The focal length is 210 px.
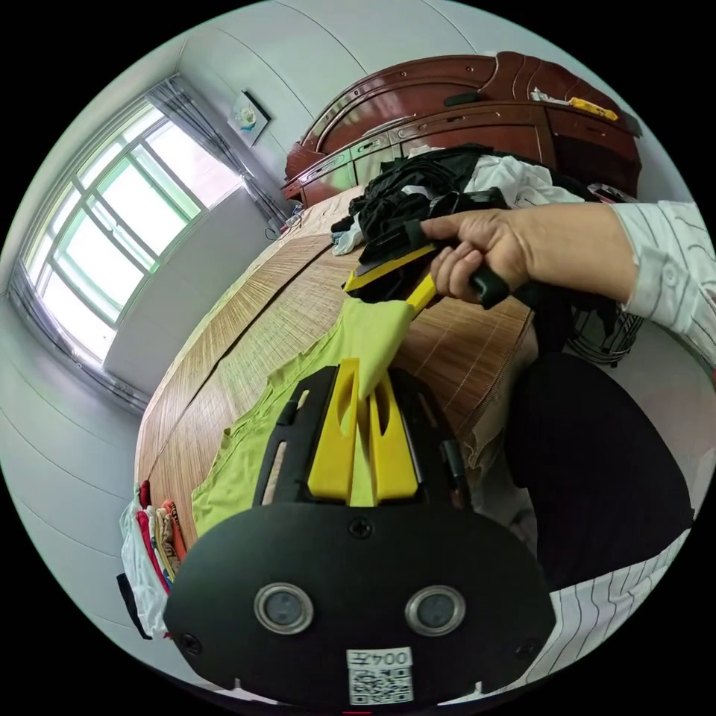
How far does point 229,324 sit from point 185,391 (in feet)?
1.563

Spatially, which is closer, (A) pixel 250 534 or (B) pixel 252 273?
(A) pixel 250 534

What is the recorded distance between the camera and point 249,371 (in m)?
0.675

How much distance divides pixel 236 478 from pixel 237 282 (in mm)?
1658

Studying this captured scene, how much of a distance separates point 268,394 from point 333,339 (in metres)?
0.236

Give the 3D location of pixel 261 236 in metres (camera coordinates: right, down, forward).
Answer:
(-1.203, -1.564, 2.108)

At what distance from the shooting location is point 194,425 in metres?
0.712

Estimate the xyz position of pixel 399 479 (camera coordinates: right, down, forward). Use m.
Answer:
(0.013, 0.039, 0.065)

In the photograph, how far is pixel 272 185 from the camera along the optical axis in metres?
1.879

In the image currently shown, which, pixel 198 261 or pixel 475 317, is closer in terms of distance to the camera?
pixel 475 317

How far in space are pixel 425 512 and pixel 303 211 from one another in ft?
7.477

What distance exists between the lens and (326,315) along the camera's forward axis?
63.0cm

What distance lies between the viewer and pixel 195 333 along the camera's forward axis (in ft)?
4.895

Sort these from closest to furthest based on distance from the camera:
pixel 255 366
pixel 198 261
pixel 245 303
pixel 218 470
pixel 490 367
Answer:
1. pixel 490 367
2. pixel 218 470
3. pixel 255 366
4. pixel 245 303
5. pixel 198 261

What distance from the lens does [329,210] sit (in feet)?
4.188

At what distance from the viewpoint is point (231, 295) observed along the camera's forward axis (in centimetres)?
141.3

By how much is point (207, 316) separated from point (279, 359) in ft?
4.752

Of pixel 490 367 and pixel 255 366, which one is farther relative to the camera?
pixel 255 366

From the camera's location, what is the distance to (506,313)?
0.342 metres

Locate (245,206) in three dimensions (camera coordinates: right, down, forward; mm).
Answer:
(-1379, -1893, 1856)

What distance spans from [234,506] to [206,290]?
2.496 metres

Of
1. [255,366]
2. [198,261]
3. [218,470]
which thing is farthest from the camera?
[198,261]

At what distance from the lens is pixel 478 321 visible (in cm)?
36.6
